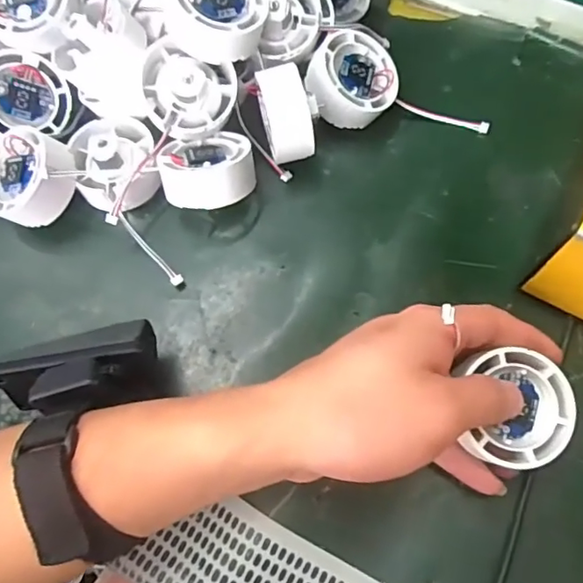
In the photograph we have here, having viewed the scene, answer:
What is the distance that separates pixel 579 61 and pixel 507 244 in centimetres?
14.8

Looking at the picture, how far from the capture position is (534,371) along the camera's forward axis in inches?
10.14

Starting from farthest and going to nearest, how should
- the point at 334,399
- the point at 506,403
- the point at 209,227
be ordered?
the point at 209,227
the point at 506,403
the point at 334,399

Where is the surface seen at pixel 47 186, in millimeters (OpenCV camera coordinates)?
(-137, -59, 310)

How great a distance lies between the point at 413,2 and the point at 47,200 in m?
0.285

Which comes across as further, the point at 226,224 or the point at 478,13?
the point at 478,13

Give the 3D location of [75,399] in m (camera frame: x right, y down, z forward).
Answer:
(-0.098, 0.049, 0.249)

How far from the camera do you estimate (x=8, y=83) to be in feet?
1.083

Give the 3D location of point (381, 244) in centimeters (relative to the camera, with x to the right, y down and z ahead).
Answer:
(5.3, -2.8, 32.4)

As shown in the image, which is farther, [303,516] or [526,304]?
[526,304]

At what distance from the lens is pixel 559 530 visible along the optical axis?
26.8 centimetres

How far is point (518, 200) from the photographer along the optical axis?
336mm

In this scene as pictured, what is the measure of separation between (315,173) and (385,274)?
3.16 inches

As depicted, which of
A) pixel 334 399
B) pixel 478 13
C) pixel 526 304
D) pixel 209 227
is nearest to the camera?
pixel 334 399

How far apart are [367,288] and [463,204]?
8.0 cm

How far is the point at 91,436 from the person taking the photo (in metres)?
0.227

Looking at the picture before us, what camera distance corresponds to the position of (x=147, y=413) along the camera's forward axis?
229mm

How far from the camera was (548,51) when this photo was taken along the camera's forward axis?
0.367 metres

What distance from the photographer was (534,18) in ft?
1.247

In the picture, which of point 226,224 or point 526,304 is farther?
point 226,224

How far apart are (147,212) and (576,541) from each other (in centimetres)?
29.6

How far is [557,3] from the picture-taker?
0.387 meters

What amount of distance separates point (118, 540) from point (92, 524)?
2.2cm
